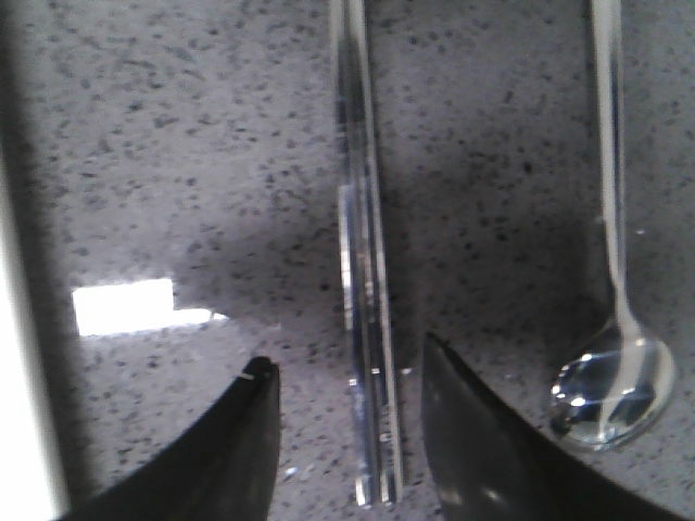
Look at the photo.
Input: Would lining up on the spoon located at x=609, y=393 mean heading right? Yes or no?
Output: yes
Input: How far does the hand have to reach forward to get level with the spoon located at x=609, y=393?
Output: roughly 4.1 centimeters
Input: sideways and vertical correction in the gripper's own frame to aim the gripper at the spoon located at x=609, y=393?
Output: 7.7 centimeters right, 2.8 centimeters down
